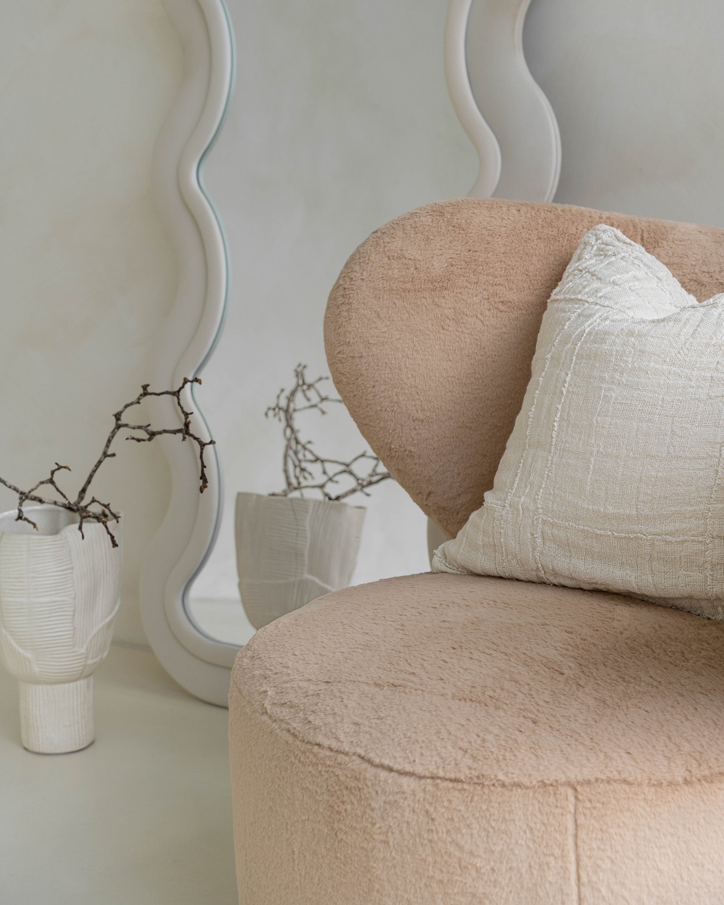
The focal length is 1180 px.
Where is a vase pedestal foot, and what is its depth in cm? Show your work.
Position in the image: (57, 716)
Edges: (20, 732), (92, 701)
Span in pixels = sqrt((92 - 20)^2 + (732 - 701)^2) = 78 px
True span ≈ 12.5 cm
Distance from the camera = focal length * true span / span in pixels = 1180 * 12.5 / 78 = 189.1 cm
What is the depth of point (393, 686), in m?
1.174
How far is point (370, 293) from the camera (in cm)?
151.6
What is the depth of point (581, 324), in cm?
140.3
